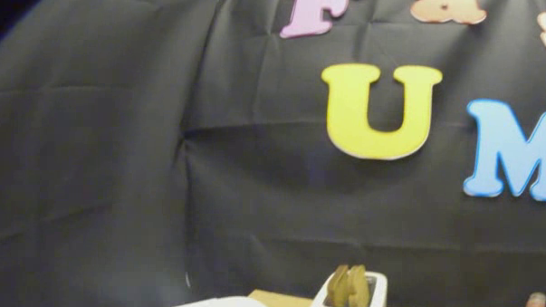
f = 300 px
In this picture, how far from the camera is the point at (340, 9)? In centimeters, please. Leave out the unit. 91.0
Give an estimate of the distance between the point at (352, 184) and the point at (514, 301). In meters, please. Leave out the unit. 0.691
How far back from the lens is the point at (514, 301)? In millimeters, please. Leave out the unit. 540
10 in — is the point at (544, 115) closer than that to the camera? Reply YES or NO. NO
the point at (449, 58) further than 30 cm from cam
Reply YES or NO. YES
